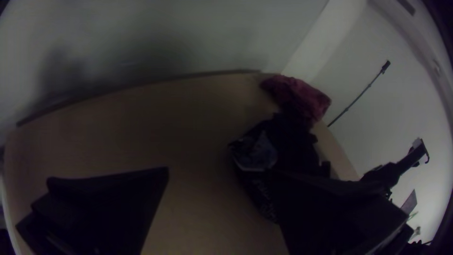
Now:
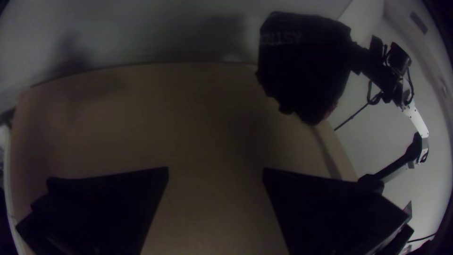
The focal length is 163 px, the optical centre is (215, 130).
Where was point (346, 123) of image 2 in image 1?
[341, 116]
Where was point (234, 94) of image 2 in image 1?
[218, 111]
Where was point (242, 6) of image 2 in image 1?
[218, 12]
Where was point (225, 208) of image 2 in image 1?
[217, 238]
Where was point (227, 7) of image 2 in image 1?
[202, 14]
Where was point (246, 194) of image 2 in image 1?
[239, 222]
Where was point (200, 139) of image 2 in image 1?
[185, 171]
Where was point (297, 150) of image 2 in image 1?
hidden
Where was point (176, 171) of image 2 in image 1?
[163, 209]
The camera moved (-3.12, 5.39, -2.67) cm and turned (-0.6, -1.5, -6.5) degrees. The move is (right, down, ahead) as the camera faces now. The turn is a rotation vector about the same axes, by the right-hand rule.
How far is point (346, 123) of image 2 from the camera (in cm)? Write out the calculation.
In image 1: (341, 116)
Lens distortion: too large to triangulate
Estimated depth ≈ 111.3 cm
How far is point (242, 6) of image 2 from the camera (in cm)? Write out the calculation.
In image 1: (218, 12)
Lens distortion: too large to triangulate
Estimated depth ≈ 47.4 cm
